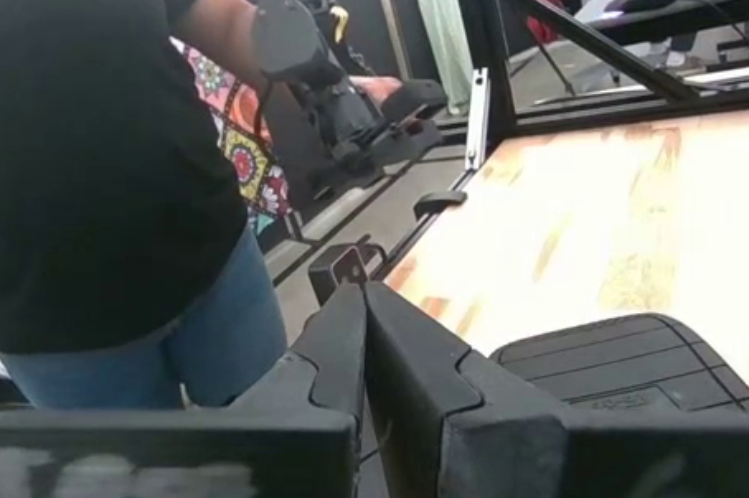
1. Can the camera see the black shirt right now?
Yes
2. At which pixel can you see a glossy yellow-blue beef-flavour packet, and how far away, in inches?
I'd need a view that shows the glossy yellow-blue beef-flavour packet, and this one doesn't.
